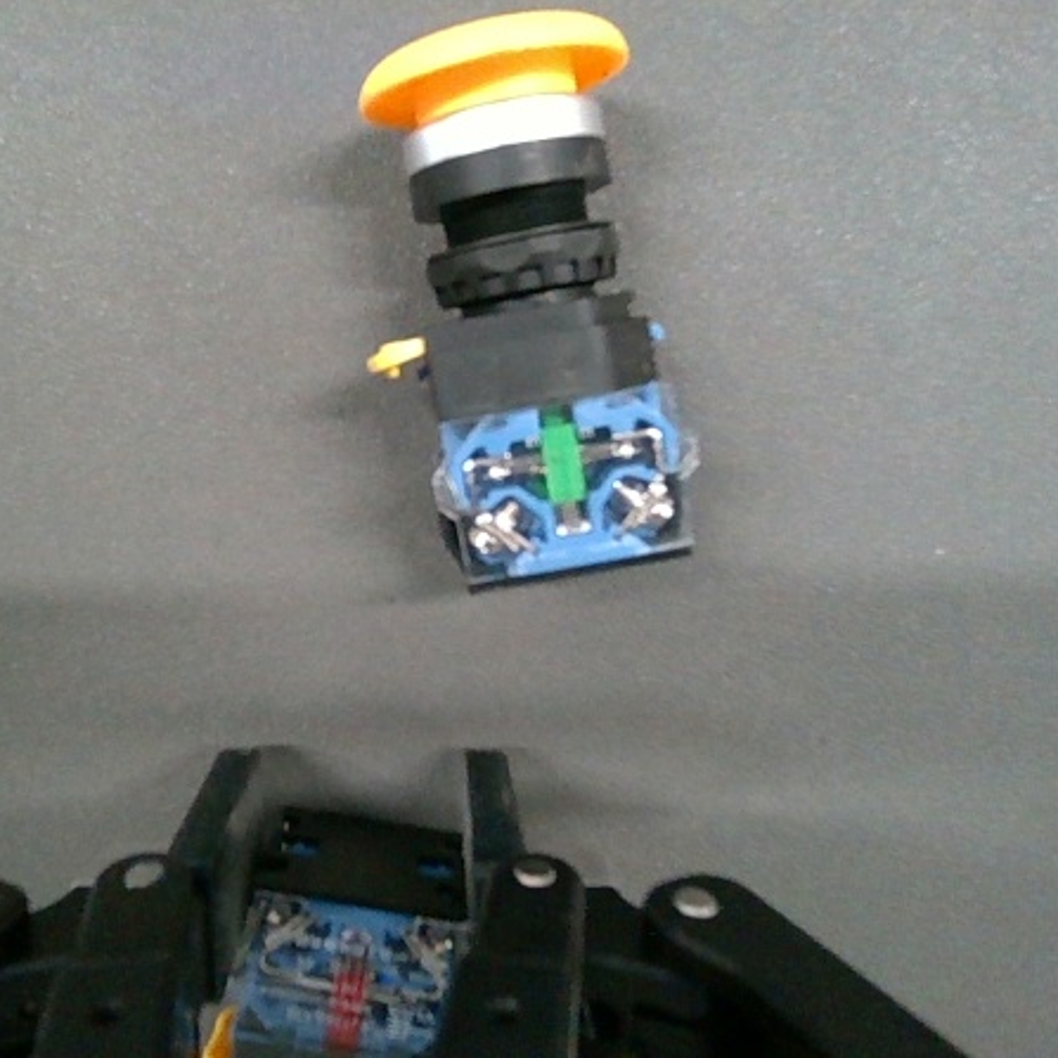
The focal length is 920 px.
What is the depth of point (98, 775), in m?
0.163
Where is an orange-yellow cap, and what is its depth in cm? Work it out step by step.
Location: (550, 50)
Edge pixels: (362, 93), (620, 35)
Span in pixels = sqrt((620 - 362)^2 + (93 - 35)^2) = 264 px
Real span ≈ 3.5 cm
Depth = focal length * real span / span in pixels = 920 * 3.5 / 264 = 12.2 cm
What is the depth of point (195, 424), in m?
0.157
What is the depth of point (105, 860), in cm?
16.5
